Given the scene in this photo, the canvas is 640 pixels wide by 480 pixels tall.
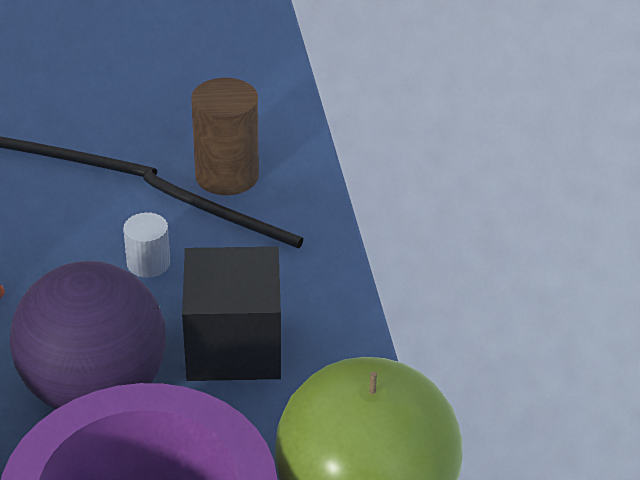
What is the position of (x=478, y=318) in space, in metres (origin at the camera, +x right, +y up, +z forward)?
(0.220, -0.109, 1.939)

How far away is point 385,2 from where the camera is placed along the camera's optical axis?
99.86 inches

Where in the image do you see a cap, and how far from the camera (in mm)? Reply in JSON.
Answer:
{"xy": [147, 244], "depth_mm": 668}

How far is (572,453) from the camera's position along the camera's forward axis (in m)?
1.764

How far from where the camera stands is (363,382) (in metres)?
0.541

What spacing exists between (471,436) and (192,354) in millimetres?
1204

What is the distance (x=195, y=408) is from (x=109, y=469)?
0.049m

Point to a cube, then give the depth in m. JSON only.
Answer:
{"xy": [232, 313], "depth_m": 0.604}

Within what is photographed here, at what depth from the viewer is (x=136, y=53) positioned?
2.703 ft

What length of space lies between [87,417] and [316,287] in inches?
6.40

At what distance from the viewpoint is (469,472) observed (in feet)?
5.703

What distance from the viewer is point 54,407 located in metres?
0.594

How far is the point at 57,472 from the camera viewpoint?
1.798 feet

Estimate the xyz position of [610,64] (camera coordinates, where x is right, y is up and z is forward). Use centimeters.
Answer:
(50.0, 30.2, 240.4)

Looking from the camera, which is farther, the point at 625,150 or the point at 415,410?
the point at 625,150

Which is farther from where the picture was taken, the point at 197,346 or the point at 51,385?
the point at 197,346

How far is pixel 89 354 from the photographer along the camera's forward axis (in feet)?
1.877

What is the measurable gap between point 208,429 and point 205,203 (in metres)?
0.191

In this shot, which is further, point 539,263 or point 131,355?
point 539,263
